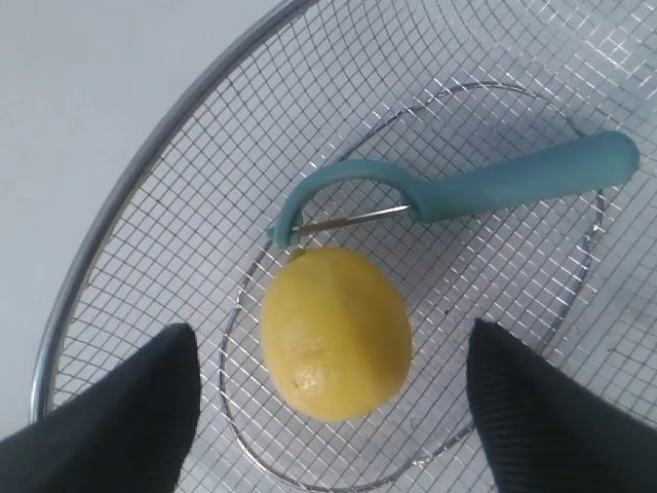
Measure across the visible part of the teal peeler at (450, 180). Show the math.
Actual size ≈ 15.2 cm
Opposite edges: (282, 209), (638, 149)
Size in the image = √((638 − 282)² + (209 − 149)²) = 361 px
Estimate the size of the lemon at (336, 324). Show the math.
Actual size ≈ 6.2 cm
Opposite edges: (336, 248), (336, 420)
Size in the image = 420 − 248 = 172 px
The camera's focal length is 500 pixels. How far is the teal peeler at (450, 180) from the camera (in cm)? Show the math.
Distance = focal length × actual size / size in the image = 500 × 15.2 / 361 = 21.1 cm
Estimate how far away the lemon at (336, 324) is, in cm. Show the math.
Distance = focal length × actual size / size in the image = 500 × 6.2 / 172 = 18.0 cm
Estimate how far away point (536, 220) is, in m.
0.23
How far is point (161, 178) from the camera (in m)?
0.22
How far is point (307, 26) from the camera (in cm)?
22.8
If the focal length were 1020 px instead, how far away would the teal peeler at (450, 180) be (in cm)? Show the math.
Distance = focal length × actual size / size in the image = 1020 × 15.2 / 361 = 42.9 cm
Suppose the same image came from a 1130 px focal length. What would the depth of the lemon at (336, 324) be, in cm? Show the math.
Distance = focal length × actual size / size in the image = 1130 × 6.2 / 172 = 40.7 cm
